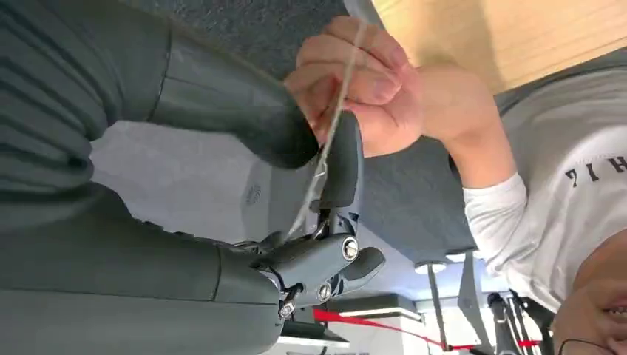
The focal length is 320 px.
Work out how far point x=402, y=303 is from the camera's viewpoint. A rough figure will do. 4.6 metres from the camera.
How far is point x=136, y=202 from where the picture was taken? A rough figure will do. Around 2.5 metres.
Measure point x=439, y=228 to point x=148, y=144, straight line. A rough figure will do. It comes to 2.3 metres.
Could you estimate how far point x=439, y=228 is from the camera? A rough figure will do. Depth: 2.7 metres.
